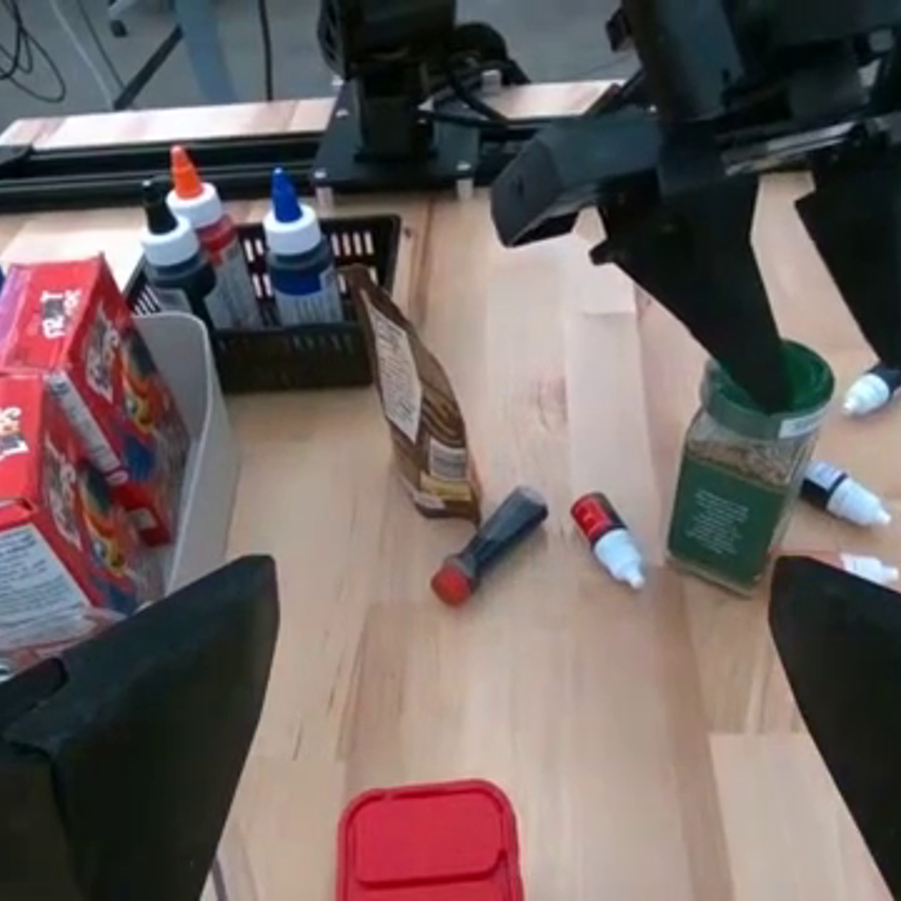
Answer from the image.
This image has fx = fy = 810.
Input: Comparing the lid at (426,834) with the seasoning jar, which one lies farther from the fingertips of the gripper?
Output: the seasoning jar
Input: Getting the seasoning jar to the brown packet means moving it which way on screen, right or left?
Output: left
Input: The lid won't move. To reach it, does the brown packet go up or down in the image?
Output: down
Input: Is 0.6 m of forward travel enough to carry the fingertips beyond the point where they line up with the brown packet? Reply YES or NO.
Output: YES
